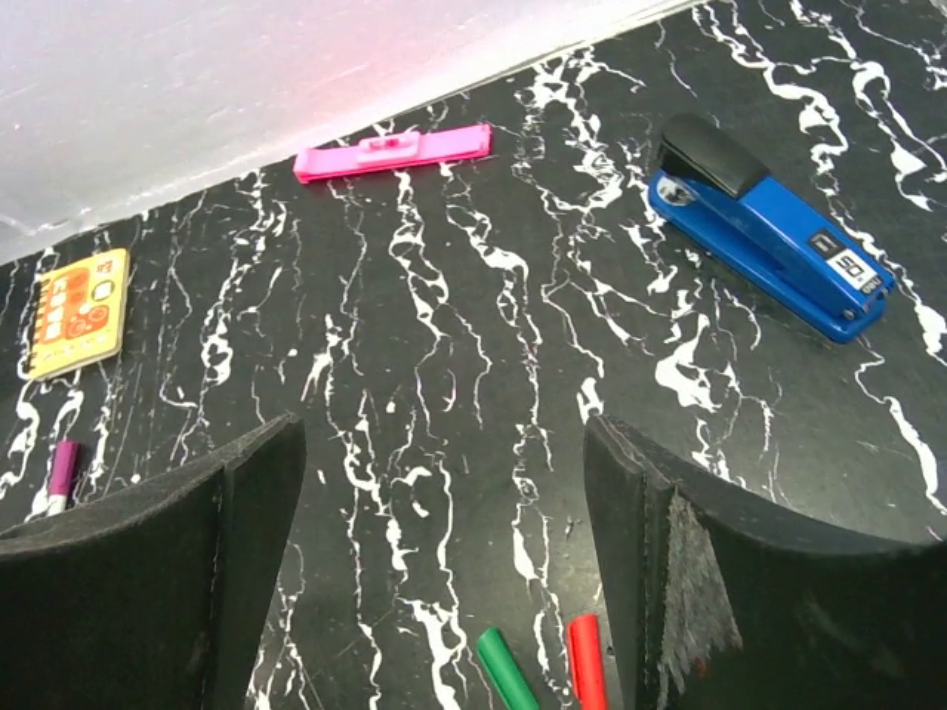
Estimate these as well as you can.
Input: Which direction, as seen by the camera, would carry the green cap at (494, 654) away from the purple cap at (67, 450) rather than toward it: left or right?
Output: right
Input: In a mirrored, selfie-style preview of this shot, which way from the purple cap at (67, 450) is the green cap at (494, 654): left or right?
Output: left
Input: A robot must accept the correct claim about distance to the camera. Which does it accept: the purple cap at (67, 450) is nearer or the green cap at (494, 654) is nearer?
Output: the green cap is nearer
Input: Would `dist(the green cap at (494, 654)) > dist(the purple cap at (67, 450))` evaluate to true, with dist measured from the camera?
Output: no
